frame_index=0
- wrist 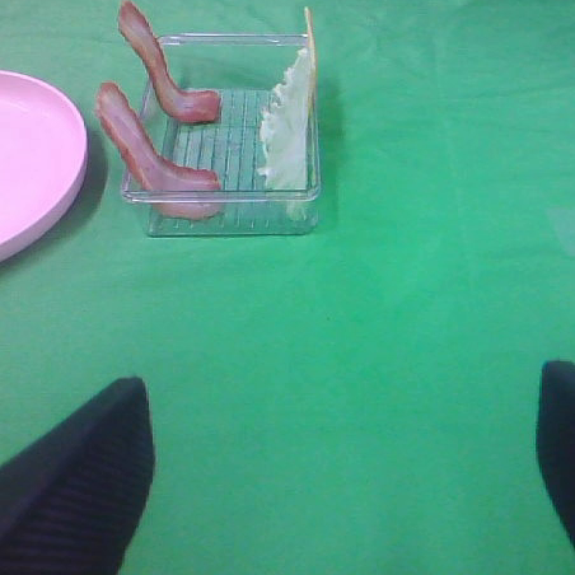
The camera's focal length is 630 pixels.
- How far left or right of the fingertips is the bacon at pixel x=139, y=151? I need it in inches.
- I'd say 5.1 inches left.
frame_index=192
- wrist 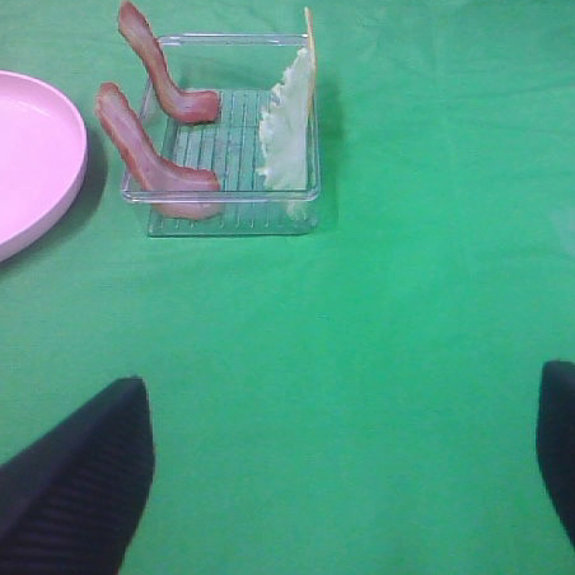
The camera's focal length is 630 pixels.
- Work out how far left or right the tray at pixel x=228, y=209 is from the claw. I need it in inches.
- Roughly 2.7 inches left.
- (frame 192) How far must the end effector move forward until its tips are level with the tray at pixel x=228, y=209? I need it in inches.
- The tray at pixel x=228, y=209: 13.0 inches.
